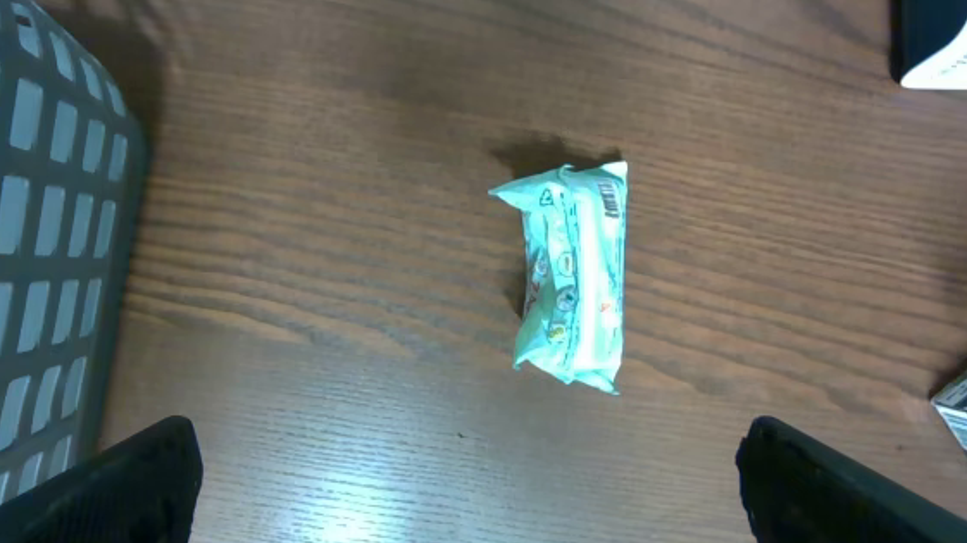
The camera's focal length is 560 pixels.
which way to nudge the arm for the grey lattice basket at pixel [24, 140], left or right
Left
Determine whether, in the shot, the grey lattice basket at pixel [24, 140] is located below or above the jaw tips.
Above
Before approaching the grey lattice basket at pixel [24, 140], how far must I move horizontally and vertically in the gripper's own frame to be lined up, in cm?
14.9 cm left, 2.4 cm up
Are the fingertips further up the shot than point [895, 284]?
No
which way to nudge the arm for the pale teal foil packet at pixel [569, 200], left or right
Right
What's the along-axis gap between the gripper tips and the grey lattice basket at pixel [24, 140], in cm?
11.5 cm
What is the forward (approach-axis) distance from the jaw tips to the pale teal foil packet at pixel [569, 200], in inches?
7.7 in
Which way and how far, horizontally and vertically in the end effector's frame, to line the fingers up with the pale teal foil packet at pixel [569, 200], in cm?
5.4 cm right, 2.9 cm down
